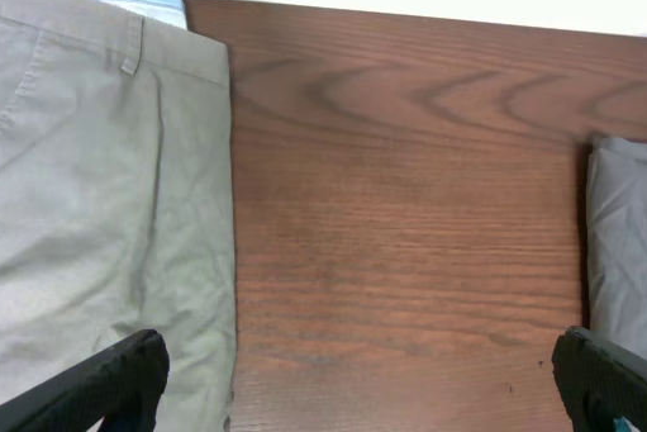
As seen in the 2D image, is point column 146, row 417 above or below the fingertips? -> below
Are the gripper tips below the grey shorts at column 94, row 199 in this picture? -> yes
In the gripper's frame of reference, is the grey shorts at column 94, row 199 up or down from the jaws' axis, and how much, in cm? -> down by 5.5
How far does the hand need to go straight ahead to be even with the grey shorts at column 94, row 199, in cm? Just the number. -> 19.8
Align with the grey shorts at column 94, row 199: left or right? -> left
